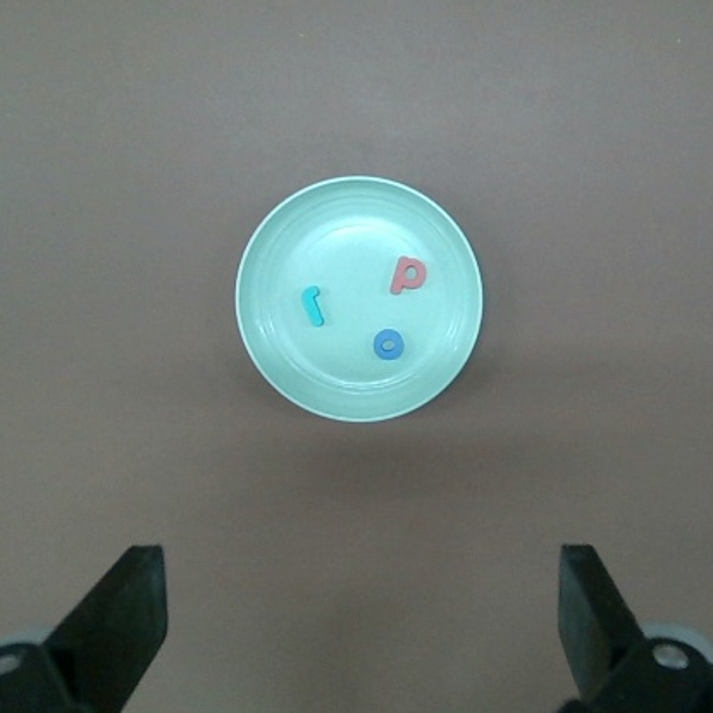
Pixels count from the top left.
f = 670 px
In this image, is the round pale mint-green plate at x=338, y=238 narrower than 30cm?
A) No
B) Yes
B
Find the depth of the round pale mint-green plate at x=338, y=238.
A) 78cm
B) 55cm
B
